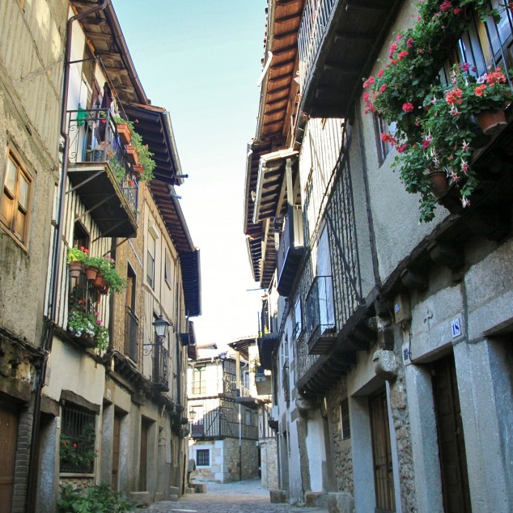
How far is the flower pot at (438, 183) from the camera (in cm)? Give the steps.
Opposite edges: (435, 171), (441, 197)
True size ≈ 20.1 cm
Size in pixels = √((441 − 435)² + (197 − 171)²) = 27 px
Focal length ≈ 620 px
Distance = focal length × true size ÷ size in pixels = 620 × 20.1 ÷ 27 = 461.6 cm
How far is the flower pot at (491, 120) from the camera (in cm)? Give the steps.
Opposite edges: (479, 127), (505, 114)
True size ≈ 17.9 cm
Size in pixels = √((505 − 479)² + (127 − 114)²) = 29 px
Distance = focal length × true size ÷ size in pixels = 620 × 17.9 ÷ 29 = 382.7 cm
